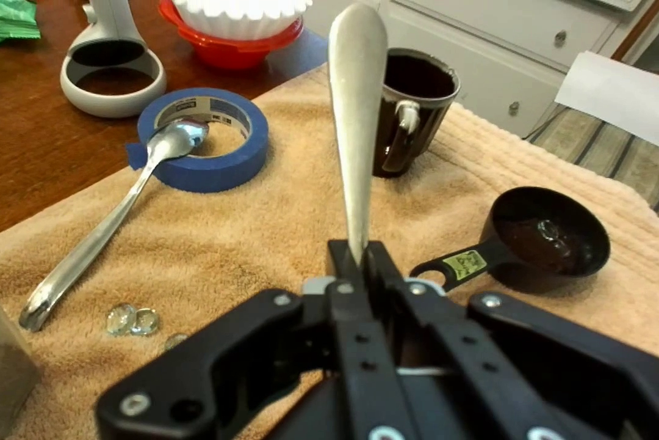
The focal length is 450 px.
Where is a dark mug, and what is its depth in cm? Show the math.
Position in the image: (421, 84)
Edges: (409, 165), (425, 53)
Span in pixels = sqrt((425 - 409)^2 + (165 - 53)^2) = 113 px
Physical span: about 9.4 cm
Depth = focal length * physical span / span in pixels = 450 * 9.4 / 113 = 37.4 cm
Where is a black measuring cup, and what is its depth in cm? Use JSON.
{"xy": [543, 248], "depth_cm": 35.3}
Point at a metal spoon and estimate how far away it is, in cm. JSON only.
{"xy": [177, 138], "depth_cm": 35.7}
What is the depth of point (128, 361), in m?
0.262
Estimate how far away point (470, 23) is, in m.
1.482
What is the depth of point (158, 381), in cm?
9.0
